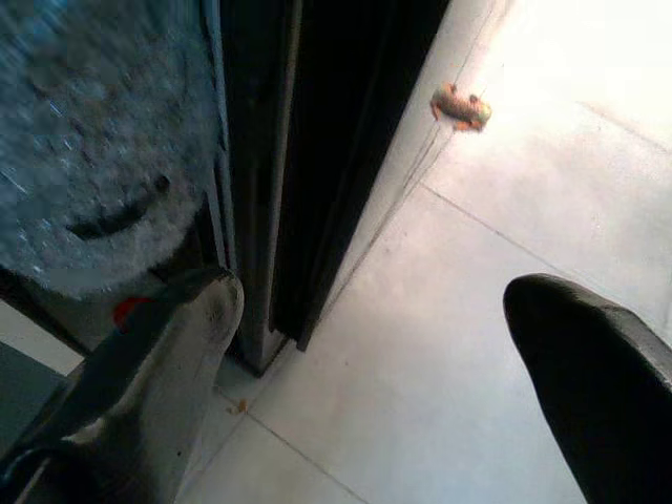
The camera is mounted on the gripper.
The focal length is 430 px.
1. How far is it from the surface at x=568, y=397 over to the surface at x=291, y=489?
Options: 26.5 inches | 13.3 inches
26.5 inches
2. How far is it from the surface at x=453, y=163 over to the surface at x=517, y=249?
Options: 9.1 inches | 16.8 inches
9.1 inches
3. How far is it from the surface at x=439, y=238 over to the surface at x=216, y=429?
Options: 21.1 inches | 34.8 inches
21.1 inches
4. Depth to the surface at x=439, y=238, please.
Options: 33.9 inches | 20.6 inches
33.9 inches
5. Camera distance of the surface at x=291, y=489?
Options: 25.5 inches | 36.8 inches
25.5 inches
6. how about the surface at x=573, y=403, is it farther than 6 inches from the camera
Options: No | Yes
No
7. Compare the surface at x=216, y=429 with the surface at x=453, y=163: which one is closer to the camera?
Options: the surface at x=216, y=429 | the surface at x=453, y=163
the surface at x=216, y=429
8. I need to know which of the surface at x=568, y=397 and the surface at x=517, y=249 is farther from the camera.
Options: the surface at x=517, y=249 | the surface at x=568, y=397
the surface at x=517, y=249
